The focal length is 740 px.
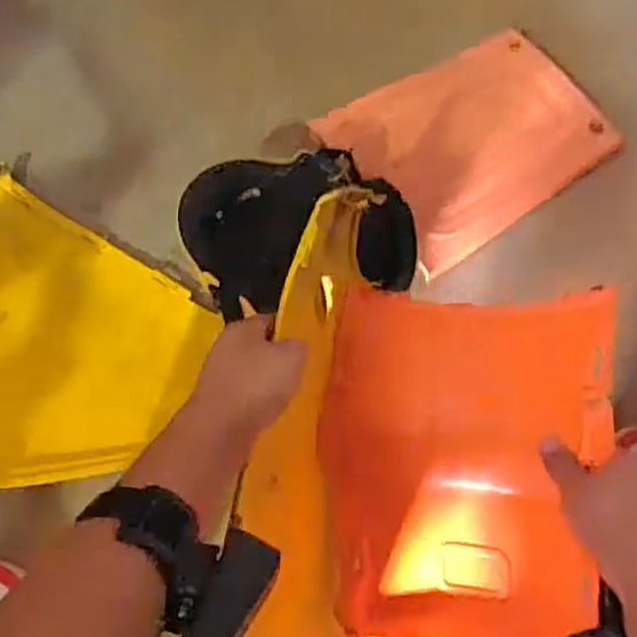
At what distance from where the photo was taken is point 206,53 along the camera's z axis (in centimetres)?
116.2

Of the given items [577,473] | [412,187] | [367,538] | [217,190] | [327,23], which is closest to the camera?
[577,473]

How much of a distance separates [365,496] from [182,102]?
0.67 m

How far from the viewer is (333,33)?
1.31 meters

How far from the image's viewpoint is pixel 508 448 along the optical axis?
24.84 inches

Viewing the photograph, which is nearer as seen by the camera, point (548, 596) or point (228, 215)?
point (548, 596)

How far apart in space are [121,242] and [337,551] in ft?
1.56

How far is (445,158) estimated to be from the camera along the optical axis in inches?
37.38

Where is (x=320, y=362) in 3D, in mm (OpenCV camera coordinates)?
(1, 38, 638)

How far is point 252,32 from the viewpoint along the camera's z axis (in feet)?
4.05

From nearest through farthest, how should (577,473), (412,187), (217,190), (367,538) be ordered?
1. (577,473)
2. (367,538)
3. (217,190)
4. (412,187)

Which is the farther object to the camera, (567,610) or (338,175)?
(338,175)

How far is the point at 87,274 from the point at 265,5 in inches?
25.20

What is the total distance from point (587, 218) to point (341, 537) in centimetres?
70.5

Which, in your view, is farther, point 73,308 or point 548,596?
point 73,308

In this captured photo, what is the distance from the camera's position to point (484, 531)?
644mm

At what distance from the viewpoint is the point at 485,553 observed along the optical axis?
0.64 metres

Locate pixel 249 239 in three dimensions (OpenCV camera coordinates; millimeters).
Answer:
(-79, -91, 837)

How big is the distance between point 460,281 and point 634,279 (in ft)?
1.03

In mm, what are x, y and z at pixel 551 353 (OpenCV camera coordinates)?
(191, 28, 608)

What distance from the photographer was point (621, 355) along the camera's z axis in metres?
0.88

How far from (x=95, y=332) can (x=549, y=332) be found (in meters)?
0.52

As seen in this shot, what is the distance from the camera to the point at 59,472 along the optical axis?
0.78 metres
